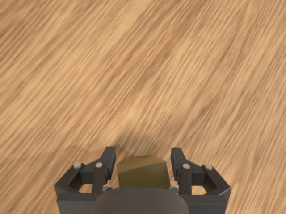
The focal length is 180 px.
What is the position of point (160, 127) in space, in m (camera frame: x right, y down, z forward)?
(0.017, 0.020, 0.168)

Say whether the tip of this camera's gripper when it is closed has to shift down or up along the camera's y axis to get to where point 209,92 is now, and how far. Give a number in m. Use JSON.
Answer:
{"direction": "up", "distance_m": 0.052}

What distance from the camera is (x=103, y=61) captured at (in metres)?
0.169

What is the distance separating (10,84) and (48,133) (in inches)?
2.11

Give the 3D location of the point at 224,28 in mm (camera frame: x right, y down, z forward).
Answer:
(91, -87, 197)

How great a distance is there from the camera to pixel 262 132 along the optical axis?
0.185m

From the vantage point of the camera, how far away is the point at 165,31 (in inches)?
7.28

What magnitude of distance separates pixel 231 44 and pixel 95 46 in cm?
14.6

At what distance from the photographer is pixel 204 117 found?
17.7 cm

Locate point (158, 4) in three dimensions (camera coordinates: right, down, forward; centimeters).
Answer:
(1.7, -11.0, 18.9)

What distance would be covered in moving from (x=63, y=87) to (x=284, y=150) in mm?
232

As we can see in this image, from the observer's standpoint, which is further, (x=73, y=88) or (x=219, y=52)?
(x=219, y=52)

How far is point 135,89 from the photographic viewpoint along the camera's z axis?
0.170 metres

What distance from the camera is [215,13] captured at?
19.9cm

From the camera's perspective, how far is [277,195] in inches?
6.95

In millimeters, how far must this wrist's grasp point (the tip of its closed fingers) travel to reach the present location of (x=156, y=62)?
90

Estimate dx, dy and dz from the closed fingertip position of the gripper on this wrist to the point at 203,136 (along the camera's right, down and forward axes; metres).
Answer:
(0.060, -0.009, 0.027)

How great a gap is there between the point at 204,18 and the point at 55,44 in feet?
0.522

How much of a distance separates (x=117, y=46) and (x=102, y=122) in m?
0.076

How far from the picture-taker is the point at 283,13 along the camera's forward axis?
0.706 feet

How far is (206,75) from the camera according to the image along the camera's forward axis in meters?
0.185

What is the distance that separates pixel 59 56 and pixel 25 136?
0.076 m

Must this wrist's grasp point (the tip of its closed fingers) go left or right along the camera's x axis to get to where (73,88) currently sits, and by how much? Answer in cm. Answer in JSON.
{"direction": "left", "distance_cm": 6.3}

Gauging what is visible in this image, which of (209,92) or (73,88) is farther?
(209,92)
